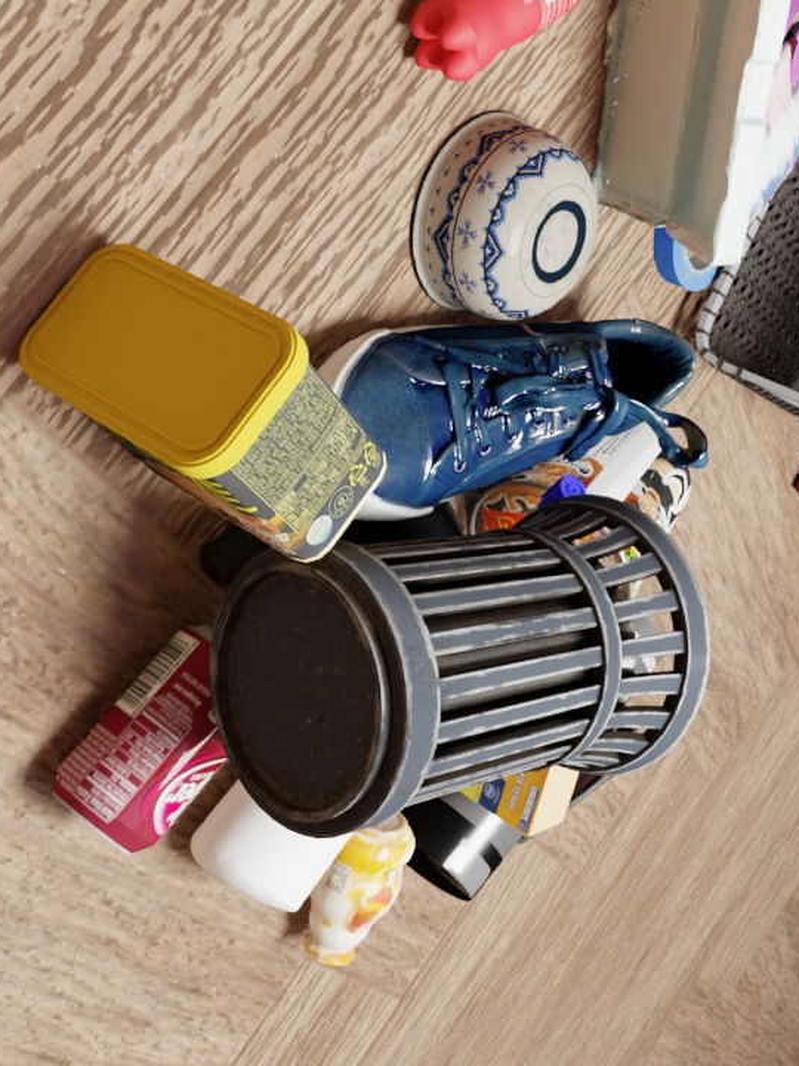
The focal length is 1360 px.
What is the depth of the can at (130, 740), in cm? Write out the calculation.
Edge pixels: (209, 631), (61, 801)
Actual size ≈ 11.8 cm
Size in pixels = √((209 − 61)² + (801 − 631)²) = 225 px
Distance = focal length × actual size ÷ size in pixels = 1360 × 11.8 ÷ 225 = 71.3 cm
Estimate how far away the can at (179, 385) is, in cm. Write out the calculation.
Edge pixels: (60, 290), (370, 495)
Actual size ≈ 16.4 cm
Size in pixels = √((370 − 60)² + (495 − 290)²) = 372 px
Distance = focal length × actual size ÷ size in pixels = 1360 × 16.4 ÷ 372 = 60.0 cm
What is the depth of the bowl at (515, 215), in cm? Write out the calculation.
Edge pixels: (504, 112), (504, 320)
Actual size ≈ 11.8 cm
Size in pixels = 320 − 112 = 208 px
Distance = focal length × actual size ÷ size in pixels = 1360 × 11.8 ÷ 208 = 77.2 cm
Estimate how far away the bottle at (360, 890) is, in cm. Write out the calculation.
Edge pixels: (405, 818), (312, 957)
Actual size ≈ 11.2 cm
Size in pixels = √((405 − 312)² + (957 − 818)²) = 167 px
Distance = focal length × actual size ÷ size in pixels = 1360 × 11.2 ÷ 167 = 91.2 cm
